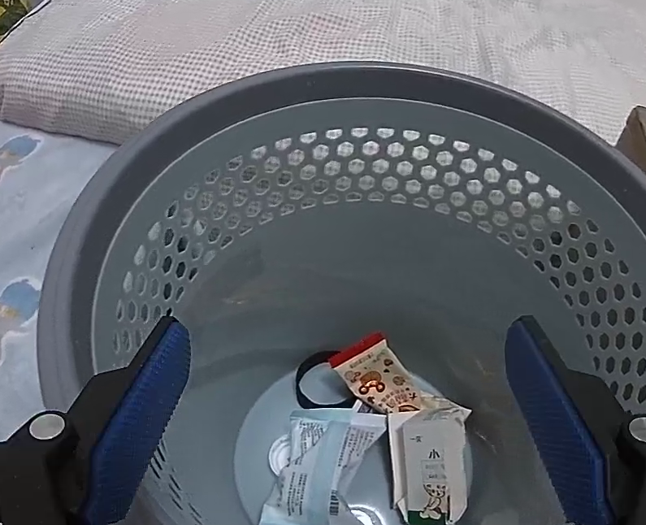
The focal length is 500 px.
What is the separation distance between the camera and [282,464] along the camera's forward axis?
1.190ft

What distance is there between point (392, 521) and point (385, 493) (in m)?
0.023

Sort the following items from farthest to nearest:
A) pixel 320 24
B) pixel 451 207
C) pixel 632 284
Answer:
pixel 320 24, pixel 451 207, pixel 632 284

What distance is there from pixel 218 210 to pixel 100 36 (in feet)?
1.122

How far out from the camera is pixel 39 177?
0.436 meters

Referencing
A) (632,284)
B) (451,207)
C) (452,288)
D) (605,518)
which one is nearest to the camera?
(605,518)

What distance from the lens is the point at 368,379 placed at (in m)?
0.385

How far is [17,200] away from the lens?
419 millimetres

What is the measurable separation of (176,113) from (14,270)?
0.280 m

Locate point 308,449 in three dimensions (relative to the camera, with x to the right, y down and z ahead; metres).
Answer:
(-0.011, 0.132, 0.336)

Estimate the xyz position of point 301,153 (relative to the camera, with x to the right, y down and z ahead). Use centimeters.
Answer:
(-1.2, -5.9, 26.8)

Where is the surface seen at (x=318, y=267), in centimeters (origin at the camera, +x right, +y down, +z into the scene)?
(-0.3, 0.4, 32.8)

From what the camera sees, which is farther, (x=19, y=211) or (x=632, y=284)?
(x=19, y=211)

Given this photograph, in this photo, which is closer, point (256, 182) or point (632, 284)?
point (632, 284)

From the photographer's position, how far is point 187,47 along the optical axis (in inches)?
17.43

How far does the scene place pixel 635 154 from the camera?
10.81 inches

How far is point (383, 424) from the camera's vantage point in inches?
14.21

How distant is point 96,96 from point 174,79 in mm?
81

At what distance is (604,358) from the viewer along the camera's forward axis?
0.223 metres

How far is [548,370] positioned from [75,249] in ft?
0.484

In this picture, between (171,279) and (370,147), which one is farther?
(370,147)

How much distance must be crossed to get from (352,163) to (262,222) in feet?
0.202

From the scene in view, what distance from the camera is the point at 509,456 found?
1.103 feet
